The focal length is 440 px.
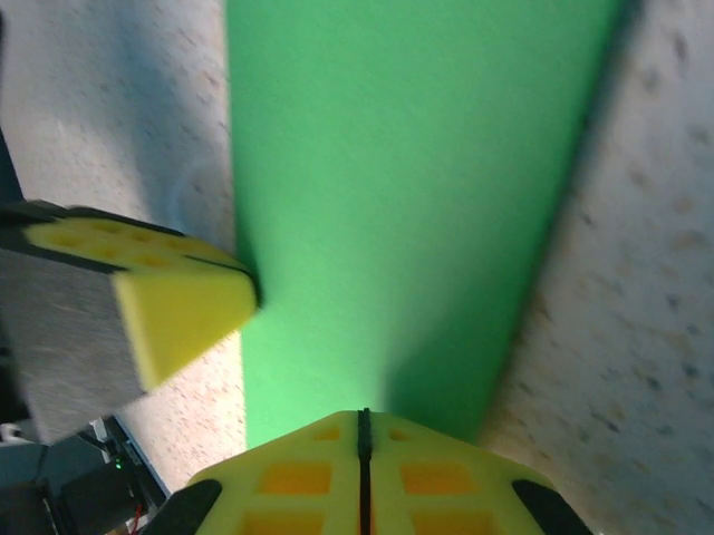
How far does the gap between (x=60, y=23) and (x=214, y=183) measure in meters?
0.162

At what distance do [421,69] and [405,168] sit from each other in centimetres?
1.7

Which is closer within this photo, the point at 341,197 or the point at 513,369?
the point at 513,369

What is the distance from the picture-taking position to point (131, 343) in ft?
0.372

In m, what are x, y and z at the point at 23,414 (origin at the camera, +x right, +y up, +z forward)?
(-0.099, -0.042, 0.127)

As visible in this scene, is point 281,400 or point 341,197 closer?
point 341,197

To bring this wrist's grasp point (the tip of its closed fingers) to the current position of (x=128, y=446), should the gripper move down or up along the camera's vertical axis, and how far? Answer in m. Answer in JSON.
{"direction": "down", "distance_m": 0.150}

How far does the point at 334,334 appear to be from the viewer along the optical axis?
0.115 metres

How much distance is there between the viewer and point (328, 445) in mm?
74

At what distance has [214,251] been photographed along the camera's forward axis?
0.479 ft

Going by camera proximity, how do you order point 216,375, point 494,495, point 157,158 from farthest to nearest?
point 216,375
point 157,158
point 494,495

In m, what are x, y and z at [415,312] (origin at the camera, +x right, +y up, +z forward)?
(0.012, -0.008, 0.091)

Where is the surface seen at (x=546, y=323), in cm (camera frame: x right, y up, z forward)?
(3.0, -0.8, 7.0)

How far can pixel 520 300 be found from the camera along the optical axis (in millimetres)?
72

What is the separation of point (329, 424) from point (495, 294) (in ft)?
0.128

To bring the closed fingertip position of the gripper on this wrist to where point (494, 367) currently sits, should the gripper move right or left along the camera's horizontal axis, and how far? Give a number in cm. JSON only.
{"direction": "right", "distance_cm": 2.3}

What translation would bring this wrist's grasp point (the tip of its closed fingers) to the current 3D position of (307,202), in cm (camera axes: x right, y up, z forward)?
(-1.4, 5.2, 1.5)

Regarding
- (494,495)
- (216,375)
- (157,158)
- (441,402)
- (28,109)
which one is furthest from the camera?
(28,109)

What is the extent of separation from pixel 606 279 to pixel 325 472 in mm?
50

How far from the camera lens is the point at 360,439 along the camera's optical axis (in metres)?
0.074

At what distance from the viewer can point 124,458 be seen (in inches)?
17.75

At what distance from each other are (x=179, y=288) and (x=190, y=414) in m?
0.158

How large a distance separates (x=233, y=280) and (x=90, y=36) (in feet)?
0.486

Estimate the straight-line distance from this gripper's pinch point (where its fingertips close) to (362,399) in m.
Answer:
0.021

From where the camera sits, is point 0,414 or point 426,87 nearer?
point 426,87

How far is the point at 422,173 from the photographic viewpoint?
79 millimetres

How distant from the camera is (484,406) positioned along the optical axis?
8.4cm
